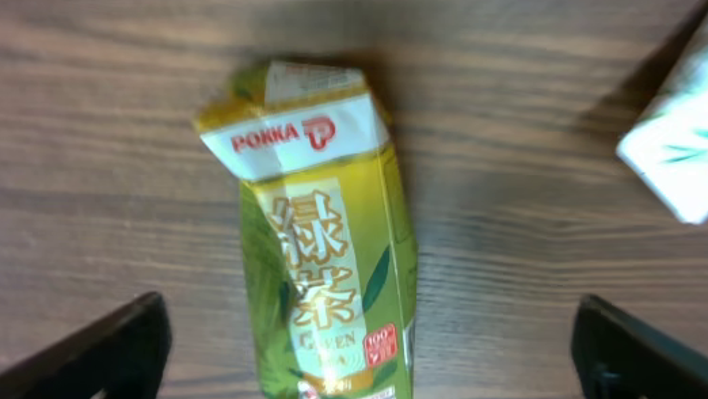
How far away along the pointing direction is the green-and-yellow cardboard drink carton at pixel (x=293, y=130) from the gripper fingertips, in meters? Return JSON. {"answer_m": 0.044}
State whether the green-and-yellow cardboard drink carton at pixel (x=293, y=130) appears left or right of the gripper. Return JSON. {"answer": "left"}
